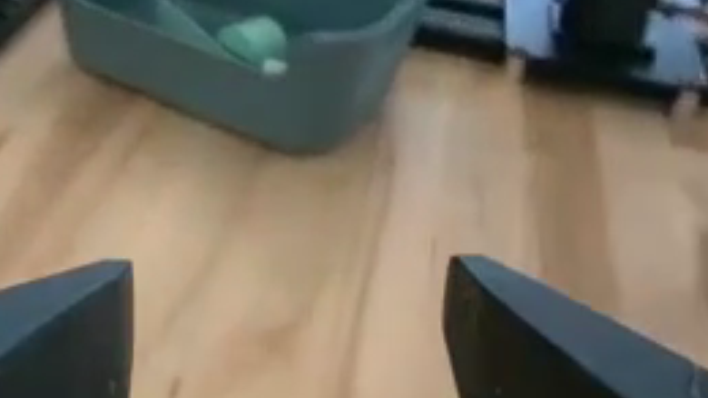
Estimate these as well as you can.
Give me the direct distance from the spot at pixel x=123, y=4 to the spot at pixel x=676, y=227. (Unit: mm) 346 mm
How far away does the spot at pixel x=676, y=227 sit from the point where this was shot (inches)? 19.1 in
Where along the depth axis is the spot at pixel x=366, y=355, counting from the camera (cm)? 37.0 cm
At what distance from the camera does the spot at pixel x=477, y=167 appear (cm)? 49.7 cm
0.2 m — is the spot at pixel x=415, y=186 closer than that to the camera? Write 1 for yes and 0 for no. 0
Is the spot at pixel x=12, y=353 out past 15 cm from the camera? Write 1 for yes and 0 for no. 0
